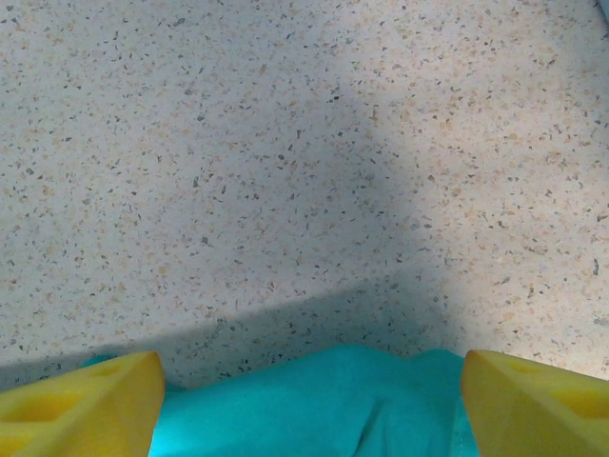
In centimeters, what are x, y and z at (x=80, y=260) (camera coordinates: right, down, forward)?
(-12.1, 1.5, 19.9)

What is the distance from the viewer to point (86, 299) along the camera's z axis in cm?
19.6

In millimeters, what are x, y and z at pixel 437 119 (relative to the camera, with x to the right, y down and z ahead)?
(68, -58, 192)

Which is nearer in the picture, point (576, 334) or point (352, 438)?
point (352, 438)

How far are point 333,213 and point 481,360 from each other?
115mm

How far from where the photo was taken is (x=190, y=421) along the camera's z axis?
0.146m

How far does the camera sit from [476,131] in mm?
189

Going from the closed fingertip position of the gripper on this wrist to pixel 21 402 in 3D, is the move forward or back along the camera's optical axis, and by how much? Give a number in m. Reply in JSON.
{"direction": "back", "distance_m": 0.024}

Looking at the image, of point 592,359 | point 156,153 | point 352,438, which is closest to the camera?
point 352,438

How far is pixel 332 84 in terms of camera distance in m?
0.200

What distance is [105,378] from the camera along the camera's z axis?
0.250ft

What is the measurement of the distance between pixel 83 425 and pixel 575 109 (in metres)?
0.234

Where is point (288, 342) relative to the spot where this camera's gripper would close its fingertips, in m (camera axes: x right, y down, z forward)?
(-0.010, 0.019, 0.090)

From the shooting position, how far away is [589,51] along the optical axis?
0.190m

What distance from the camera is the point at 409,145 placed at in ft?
0.628

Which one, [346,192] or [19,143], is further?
[19,143]

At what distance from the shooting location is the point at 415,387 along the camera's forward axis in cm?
15.6

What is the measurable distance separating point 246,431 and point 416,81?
185 mm

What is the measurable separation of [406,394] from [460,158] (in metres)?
0.116

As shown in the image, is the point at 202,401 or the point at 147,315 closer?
the point at 202,401

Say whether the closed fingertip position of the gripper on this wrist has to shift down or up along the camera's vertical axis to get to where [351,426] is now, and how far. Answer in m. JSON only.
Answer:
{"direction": "down", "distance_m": 0.042}

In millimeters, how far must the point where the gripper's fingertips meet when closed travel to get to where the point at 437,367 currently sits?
92

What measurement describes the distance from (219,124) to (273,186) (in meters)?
0.047

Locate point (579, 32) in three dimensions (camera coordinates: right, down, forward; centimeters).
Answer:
(14.2, -10.3, 19.1)

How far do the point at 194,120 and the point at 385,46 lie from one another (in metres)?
0.111

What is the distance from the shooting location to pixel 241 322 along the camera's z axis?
18.7 cm

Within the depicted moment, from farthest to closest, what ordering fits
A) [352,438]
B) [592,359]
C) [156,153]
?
[156,153], [592,359], [352,438]
